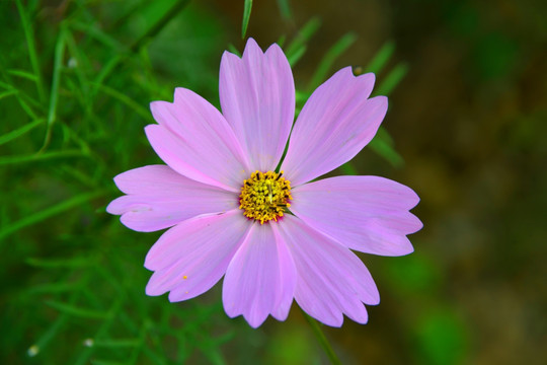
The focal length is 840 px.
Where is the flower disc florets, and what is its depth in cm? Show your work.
Pixel: (264, 196)
Opposite edges: (243, 214), (286, 179)
Size in pixels = √((286 - 243)² + (214 - 179)²) = 55 px
Real size ≈ 1.4 cm
Distance = focal length × real size / size in pixels = 840 × 1.4 / 55 = 21.4 cm
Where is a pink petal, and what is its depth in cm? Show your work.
Pixel: (258, 101)
Opposite edges: (250, 39), (267, 169)
Size in pixels = √((267 - 250)² + (169 - 39)²) = 131 px
Real size ≈ 3.1 cm
Distance = focal length × real size / size in pixels = 840 × 3.1 / 131 = 19.9 cm
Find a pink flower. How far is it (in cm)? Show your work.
Pixel: (262, 200)
Opposite edges: (147, 136), (411, 248)
Size in pixels = √((411 - 147)² + (248 - 136)²) = 287 px
Real size ≈ 6.7 cm
Distance = focal length × real size / size in pixels = 840 × 6.7 / 287 = 19.6 cm
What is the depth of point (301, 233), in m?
0.207
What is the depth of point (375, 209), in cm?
19.6
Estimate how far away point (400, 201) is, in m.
0.192
